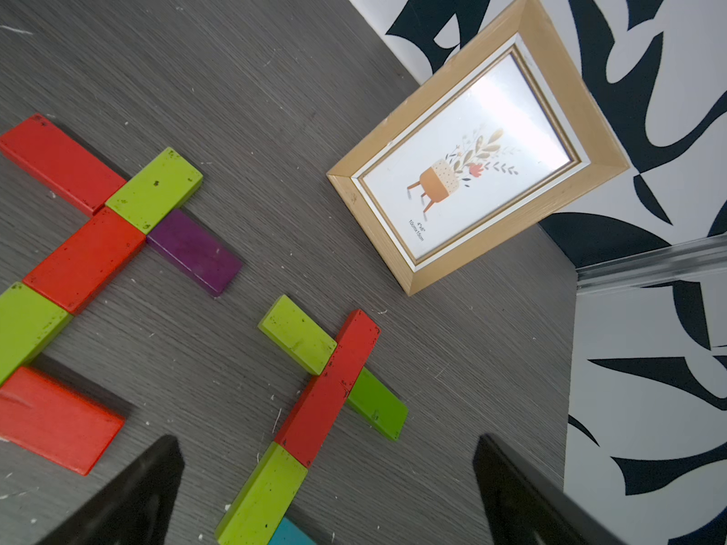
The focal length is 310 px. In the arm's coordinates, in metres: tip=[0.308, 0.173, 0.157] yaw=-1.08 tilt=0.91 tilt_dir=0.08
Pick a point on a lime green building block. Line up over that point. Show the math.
Lime green building block: at (248, 525)
Where the gripper would land: (242, 416)
Error right in the picture ≈ 0.009 m
Error up in the picture ≈ -0.058 m
Picture right, in the arm's axes = (cos(yaw), sin(yaw)) = (cos(-1.08), sin(-1.08)) = (0.471, -0.882)
Picture up, in the arm's axes = (-sin(yaw), cos(yaw)) = (0.882, 0.471)
Move = error right × picture right + error up × picture up = 0.009 × (0.471, -0.882) + (-0.058) × (0.882, 0.471) = (-0.047, -0.035) m
Target = tip + move = (0.308, 0.173) + (-0.047, -0.035) = (0.261, 0.138) m
Length of the move = √((-0.047)² + (-0.035)²) = 0.059 m
Lined up before the move (within 0.02 m)? 0.059 ≥ 0.02, so no
